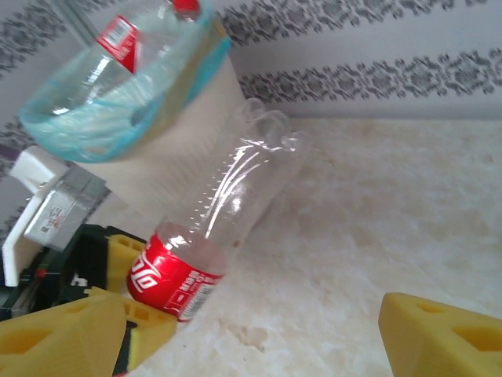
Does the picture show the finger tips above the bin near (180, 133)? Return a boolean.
false
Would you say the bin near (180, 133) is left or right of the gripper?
left
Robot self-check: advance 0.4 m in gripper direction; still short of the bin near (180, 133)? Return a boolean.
false
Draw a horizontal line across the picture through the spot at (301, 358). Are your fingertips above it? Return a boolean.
true
